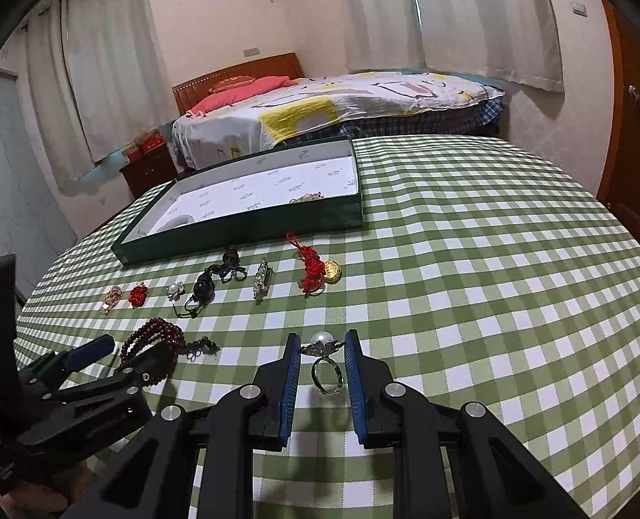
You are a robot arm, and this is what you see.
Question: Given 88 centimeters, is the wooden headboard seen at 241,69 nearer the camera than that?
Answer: No

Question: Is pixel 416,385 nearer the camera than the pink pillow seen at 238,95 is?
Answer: Yes

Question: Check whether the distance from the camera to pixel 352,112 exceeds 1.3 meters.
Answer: No

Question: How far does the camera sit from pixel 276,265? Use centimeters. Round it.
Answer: 23 centimeters

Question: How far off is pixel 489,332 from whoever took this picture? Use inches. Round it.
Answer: 5 inches

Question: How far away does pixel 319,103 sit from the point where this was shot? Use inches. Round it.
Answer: 24 inches

